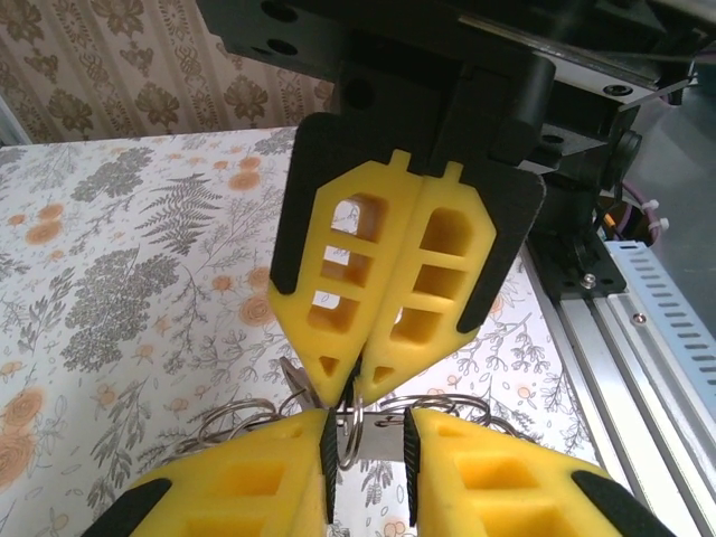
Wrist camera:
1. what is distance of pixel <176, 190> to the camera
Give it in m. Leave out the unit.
0.550
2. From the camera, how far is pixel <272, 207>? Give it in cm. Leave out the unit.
51.4
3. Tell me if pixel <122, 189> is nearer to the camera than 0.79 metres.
Yes.
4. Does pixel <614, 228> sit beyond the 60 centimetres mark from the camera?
No.
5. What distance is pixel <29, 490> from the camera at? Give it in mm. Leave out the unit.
304
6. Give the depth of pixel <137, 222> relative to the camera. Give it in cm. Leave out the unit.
51.0
